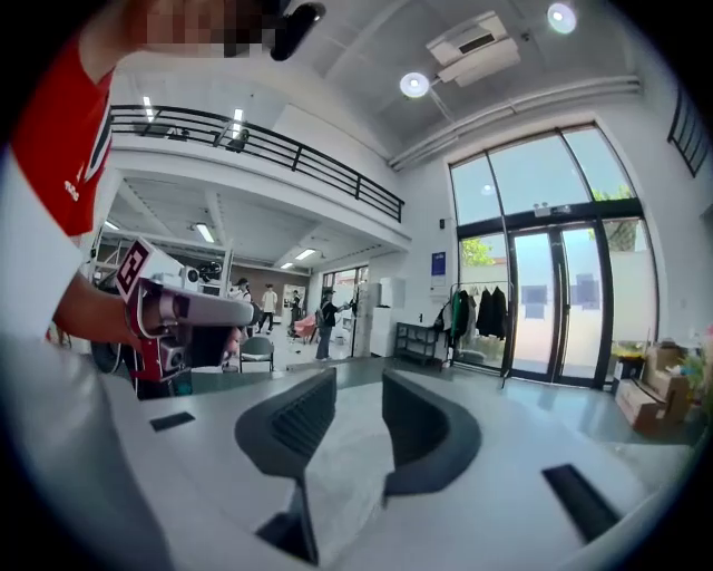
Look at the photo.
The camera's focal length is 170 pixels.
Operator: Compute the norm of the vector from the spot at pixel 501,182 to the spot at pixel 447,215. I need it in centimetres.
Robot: The spot at pixel 501,182 and the spot at pixel 447,215 sit about 130.6 cm from each other.
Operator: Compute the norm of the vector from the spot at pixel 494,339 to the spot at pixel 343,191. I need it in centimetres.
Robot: The spot at pixel 494,339 and the spot at pixel 343,191 sit about 373.1 cm from each other.
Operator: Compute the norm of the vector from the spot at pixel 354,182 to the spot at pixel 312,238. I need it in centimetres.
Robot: The spot at pixel 354,182 and the spot at pixel 312,238 sit about 160.4 cm from each other.
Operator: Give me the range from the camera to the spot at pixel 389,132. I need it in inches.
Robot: The camera sees the spot at pixel 389,132 at a depth of 139.8 in.
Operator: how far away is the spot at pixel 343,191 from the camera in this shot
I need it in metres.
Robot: The distance from the camera to the spot at pixel 343,191 is 2.888 m.
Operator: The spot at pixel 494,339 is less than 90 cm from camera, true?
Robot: No
